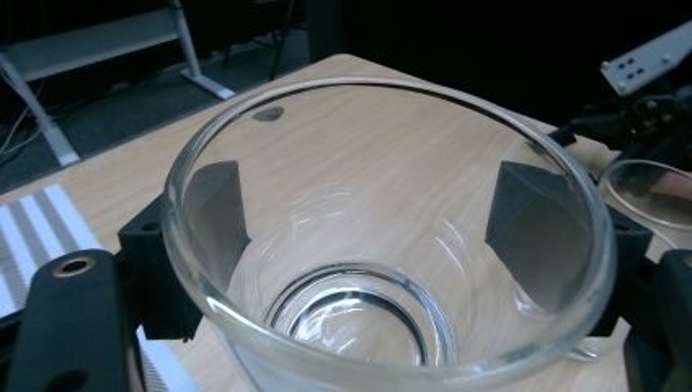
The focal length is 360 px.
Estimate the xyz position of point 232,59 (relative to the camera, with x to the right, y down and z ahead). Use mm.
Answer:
(-709, -852, 2200)

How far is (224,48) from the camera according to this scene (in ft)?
7.27

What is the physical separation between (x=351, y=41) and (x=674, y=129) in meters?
1.26

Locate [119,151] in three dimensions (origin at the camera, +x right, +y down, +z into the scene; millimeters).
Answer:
(-284, -57, 441)

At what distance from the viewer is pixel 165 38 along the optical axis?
180.8 cm

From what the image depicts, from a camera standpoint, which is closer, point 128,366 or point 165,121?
point 128,366

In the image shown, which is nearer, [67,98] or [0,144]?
[0,144]

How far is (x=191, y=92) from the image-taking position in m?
1.94

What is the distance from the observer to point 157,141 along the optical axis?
1.499 ft

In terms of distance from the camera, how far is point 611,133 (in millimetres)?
354

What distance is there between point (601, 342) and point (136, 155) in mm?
505

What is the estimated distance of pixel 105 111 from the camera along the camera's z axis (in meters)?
1.79

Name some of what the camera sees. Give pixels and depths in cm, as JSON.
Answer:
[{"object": "tumbler", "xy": [384, 245], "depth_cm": 16.7}]

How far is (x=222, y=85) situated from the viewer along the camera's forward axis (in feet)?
6.41

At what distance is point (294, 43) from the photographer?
2337 millimetres

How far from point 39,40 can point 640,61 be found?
2.09 m

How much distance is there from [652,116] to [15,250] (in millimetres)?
590
